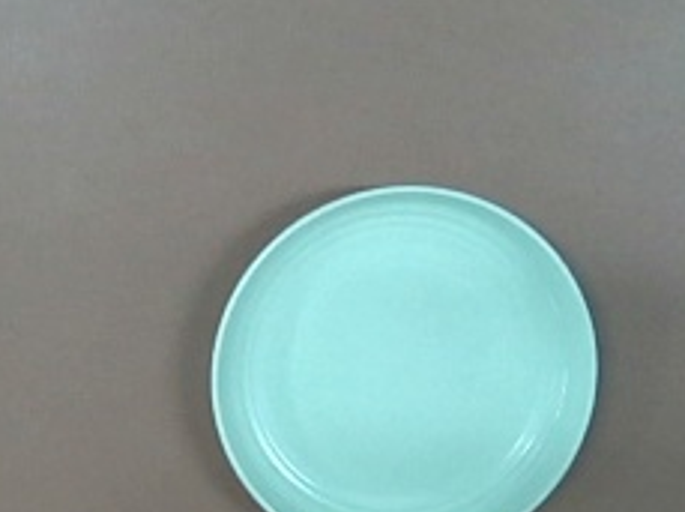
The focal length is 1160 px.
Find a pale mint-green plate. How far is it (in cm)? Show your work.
Pixel: (408, 345)
Edge pixels: (213, 374), (596, 374)
Apparent size = 596 - 213 = 383 px
Physical size ≈ 19.8 cm
Distance from the camera = focal length · physical size / apparent size = 1160 · 19.8 / 383 = 60.0 cm
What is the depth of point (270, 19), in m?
0.582
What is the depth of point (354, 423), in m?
0.622
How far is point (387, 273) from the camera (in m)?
0.605
